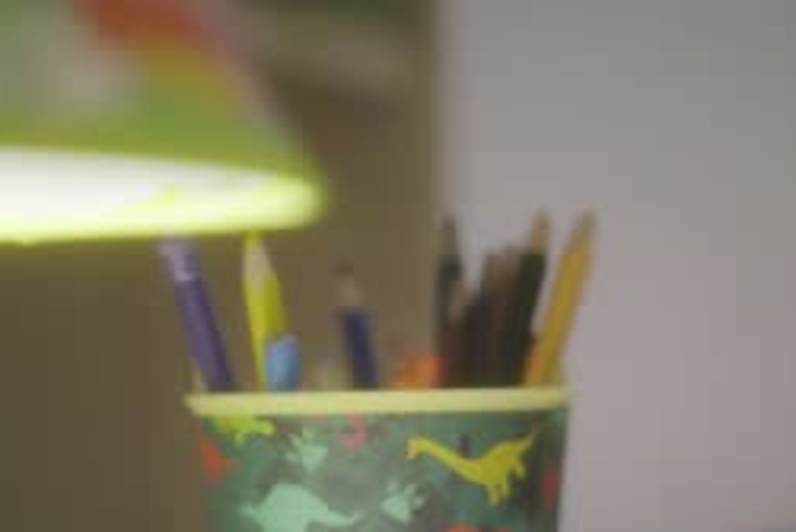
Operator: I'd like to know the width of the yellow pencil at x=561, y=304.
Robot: about 7 mm
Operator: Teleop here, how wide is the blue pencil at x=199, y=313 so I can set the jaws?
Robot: about 7 mm
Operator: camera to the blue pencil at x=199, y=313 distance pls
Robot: about 578 mm
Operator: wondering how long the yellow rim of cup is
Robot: about 83 mm
